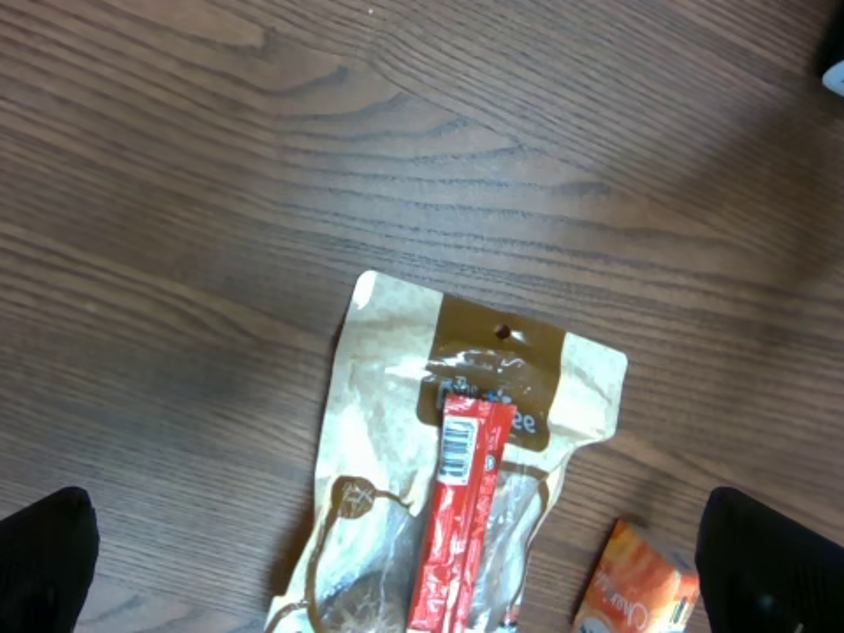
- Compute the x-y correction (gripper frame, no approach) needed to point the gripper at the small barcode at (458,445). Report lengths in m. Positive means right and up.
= [0.033, -0.097]
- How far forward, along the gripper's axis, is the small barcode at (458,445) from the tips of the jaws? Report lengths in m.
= 0.141
